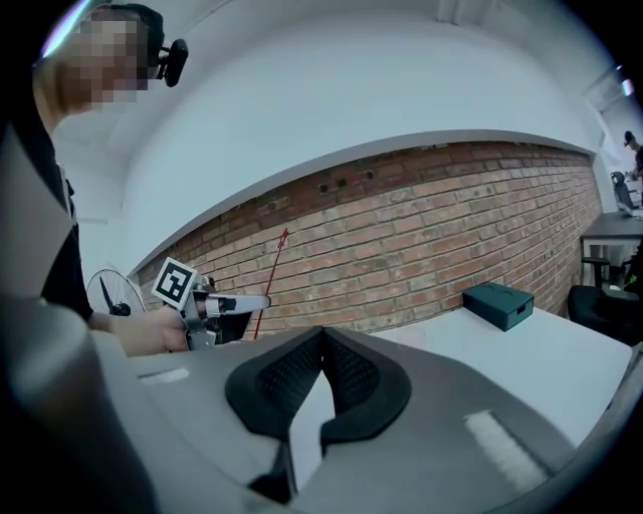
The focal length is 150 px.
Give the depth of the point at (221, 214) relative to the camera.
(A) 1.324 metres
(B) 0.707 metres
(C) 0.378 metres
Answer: B
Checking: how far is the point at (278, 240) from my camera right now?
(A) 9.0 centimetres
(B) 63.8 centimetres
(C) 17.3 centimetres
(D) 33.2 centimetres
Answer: B
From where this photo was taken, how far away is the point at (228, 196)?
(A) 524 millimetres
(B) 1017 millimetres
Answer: A
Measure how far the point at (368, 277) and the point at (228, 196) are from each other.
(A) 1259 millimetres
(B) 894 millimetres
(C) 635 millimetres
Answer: C
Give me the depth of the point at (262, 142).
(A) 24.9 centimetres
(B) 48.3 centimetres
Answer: B
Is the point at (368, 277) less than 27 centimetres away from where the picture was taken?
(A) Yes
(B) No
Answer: B
